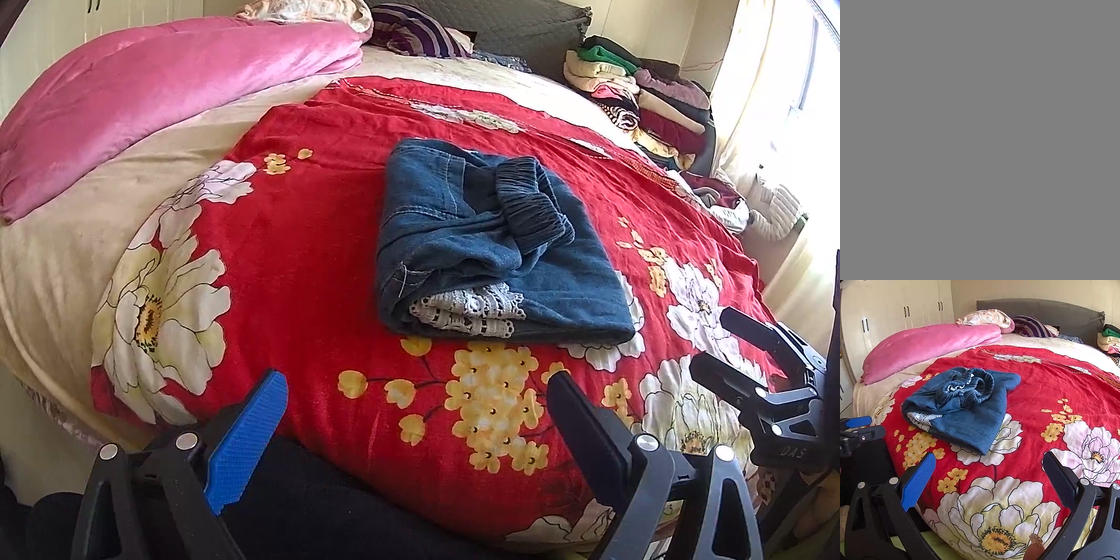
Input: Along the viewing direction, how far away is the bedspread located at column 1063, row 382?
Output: 318 mm
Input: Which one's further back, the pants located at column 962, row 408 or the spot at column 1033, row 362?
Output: the spot at column 1033, row 362
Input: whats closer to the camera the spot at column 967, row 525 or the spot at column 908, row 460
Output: the spot at column 967, row 525
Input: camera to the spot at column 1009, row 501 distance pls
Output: 135 mm
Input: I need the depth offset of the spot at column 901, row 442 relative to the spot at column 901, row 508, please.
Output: 187 mm
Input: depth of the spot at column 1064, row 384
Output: 311 mm
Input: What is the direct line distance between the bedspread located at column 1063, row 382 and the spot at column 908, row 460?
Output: 424 mm
